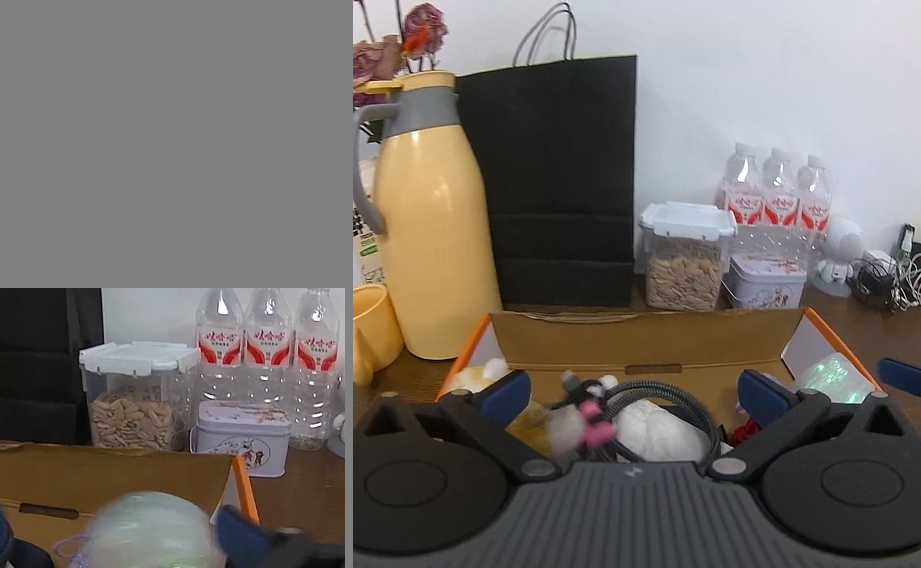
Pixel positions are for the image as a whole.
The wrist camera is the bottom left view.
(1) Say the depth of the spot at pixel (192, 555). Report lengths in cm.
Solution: ~16.1cm
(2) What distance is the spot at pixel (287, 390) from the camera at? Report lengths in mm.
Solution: ~465mm
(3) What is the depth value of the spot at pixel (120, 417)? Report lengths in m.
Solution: ~0.415m
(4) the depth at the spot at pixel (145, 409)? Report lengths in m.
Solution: ~0.403m
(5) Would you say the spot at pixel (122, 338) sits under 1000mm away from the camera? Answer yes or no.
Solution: Yes
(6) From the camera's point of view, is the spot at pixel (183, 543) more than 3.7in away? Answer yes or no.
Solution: Yes
